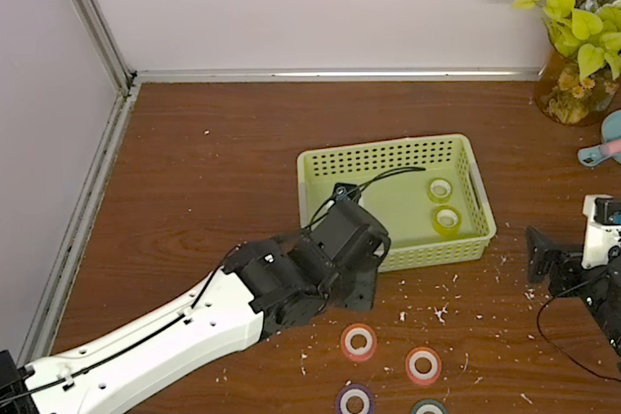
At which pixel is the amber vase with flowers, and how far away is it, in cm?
(570, 97), 110.4 cm
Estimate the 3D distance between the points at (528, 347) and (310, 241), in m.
0.454
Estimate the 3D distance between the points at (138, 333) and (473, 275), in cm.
59.2
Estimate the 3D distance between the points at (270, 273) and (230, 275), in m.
0.036
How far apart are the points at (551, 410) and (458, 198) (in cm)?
35.7
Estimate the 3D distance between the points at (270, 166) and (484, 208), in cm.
40.9
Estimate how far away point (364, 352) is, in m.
0.869
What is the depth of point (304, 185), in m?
0.966
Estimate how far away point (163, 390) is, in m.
0.495
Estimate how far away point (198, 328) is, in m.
0.493
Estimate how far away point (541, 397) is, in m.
0.836
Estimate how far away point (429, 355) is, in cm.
86.0
